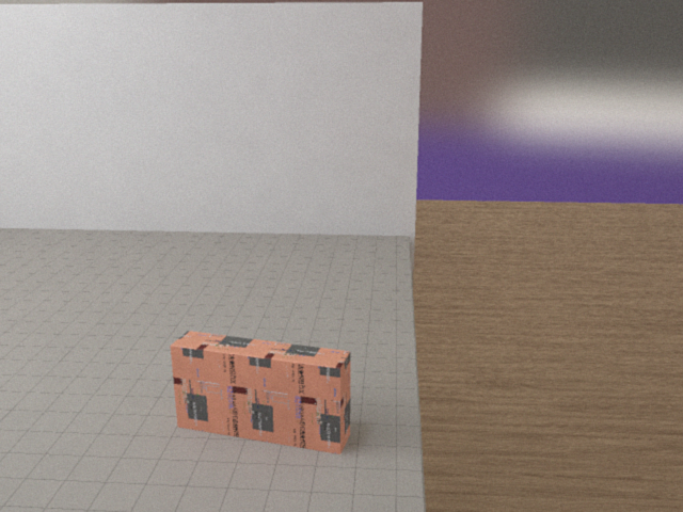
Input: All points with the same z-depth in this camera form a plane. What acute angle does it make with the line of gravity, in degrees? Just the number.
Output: 19
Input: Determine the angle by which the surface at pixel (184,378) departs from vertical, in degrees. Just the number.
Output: 0
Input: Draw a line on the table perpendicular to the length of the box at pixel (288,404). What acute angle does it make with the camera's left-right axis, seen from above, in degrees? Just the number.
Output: 74
